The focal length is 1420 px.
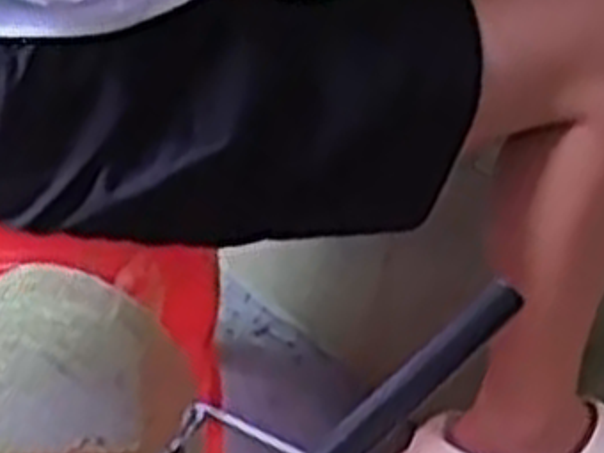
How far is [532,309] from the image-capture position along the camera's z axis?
3.466 feet

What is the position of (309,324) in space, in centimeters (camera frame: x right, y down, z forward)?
(0.8, 9.6, 139.3)

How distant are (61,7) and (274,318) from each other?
0.54 m

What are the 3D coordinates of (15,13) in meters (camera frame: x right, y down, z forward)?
(-0.167, -0.124, 0.819)

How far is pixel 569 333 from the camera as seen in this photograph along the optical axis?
106.4 cm

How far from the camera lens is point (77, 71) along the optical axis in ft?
2.77

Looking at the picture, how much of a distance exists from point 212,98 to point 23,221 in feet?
0.48

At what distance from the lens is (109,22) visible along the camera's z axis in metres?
0.84

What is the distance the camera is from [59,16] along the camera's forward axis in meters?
0.82

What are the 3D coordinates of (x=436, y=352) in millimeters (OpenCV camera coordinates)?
(37, 34, 389)

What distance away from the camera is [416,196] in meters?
0.98

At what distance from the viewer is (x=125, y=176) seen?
87.0cm

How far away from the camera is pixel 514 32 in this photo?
0.91 m

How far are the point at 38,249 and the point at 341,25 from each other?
24.5 cm

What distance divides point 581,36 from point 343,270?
0.50 m

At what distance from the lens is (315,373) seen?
1.29 m
